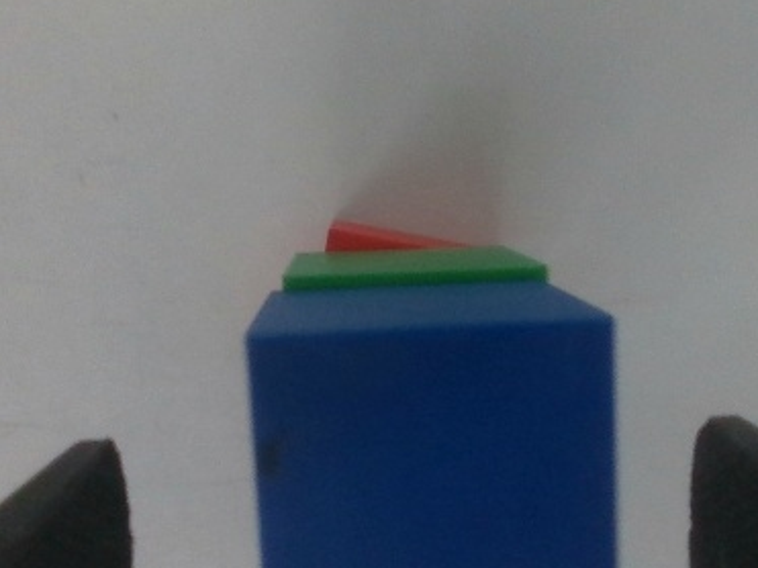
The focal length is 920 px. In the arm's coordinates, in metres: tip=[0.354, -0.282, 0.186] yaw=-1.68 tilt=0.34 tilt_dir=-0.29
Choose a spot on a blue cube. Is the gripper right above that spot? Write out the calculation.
Blue cube: pixel (434, 387)
Where the gripper would land: (402, 410)
Error right in the image ≈ 0.006 m
Error up in the image ≈ 0.004 m
Image right, in the arm's axes = (cos(yaw), sin(yaw)) = (cos(-1.68), sin(-1.68)) = (-0.109, -0.994)
Image up, in the arm's axes = (-sin(yaw), cos(yaw)) = (0.994, -0.109)
Move = error right × image right + error up × image up = 0.006 × (-0.109, -0.994) + 0.004 × (0.994, -0.109) = (0.003, -0.006) m
New position = tip + move = (0.354, -0.282) + (0.003, -0.006) = (0.357, -0.288) m
Length of the move = √(0.003² + (-0.006)²) = 0.007 m
Lined up (within 0.02 m)? 0.007 < 0.02, so yes
